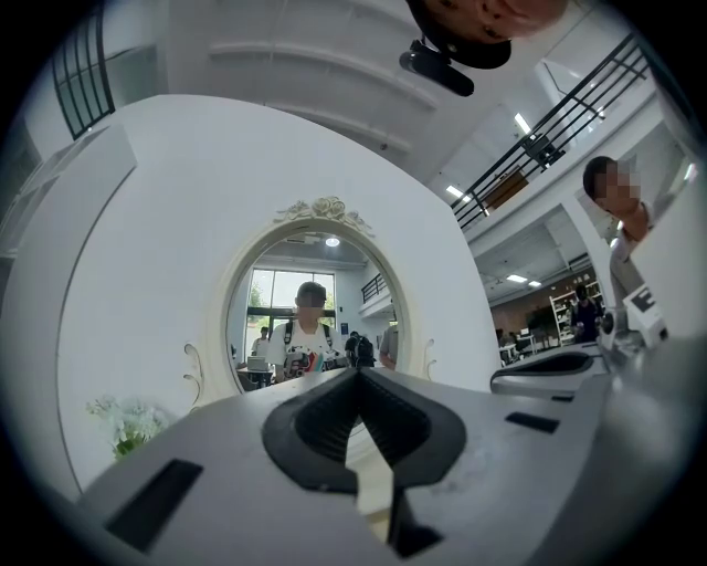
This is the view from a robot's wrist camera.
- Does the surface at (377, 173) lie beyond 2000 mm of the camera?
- nope
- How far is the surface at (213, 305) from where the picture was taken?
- 288 mm
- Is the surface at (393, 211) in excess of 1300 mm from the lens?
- nope
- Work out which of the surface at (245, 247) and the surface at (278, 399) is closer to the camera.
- the surface at (278, 399)
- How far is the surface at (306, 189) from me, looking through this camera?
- 542 mm
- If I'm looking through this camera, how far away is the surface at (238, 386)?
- 270 mm
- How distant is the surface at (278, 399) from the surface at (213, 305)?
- 352 mm
